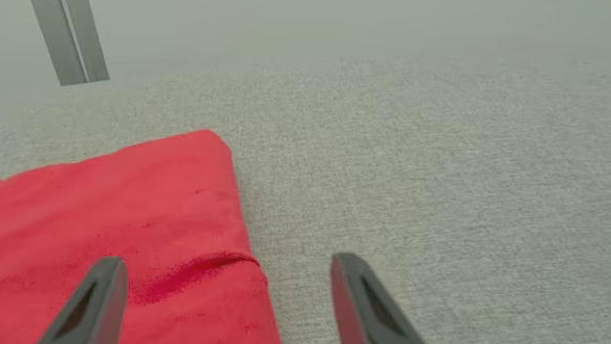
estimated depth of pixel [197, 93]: 15.3 in
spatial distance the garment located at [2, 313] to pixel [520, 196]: 9.5 in
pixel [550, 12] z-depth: 31.1 in
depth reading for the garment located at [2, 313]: 6.6 in
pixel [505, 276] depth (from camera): 9.1 in
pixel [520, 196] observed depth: 10.8 in
